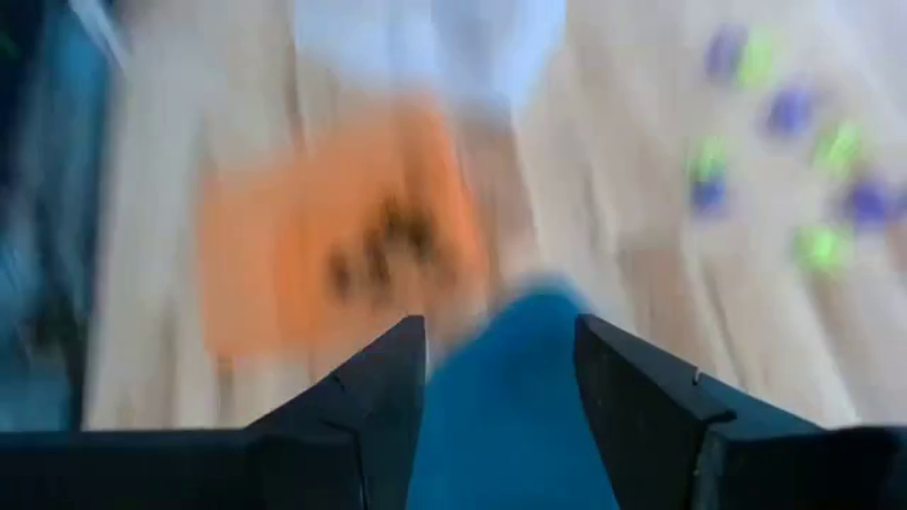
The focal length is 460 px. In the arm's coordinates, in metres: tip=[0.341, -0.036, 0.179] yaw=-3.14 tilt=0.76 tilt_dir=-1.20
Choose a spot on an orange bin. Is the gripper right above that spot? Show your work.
Orange bin: pixel (342, 240)
Where the gripper would land: (579, 382)
Gap right in the image ~ -0.169 m
Gap up in the image ~ 0.107 m
Image right, in the arm's axes = (cos(yaw), sin(yaw)) = (cos(-3.14), sin(-3.14)) = (-1.000, -0.002)
Image up, in the arm's axes = (-sin(yaw), cos(yaw)) = (0.002, -1.000)
Move = gap right * image right + gap up * image up = -0.169 * (-1.000, -0.002) + 0.107 * (0.002, -1.000) = (0.169, -0.107) m
Target = tip + move = (0.341, -0.036) + (0.169, -0.107) = (0.510, -0.143) m
Distance to move = sqrt(0.169**2 + (-0.107)**2) = 0.200 m
Lined up (within 0.02 m)? 0.200 >= 0.02, so no
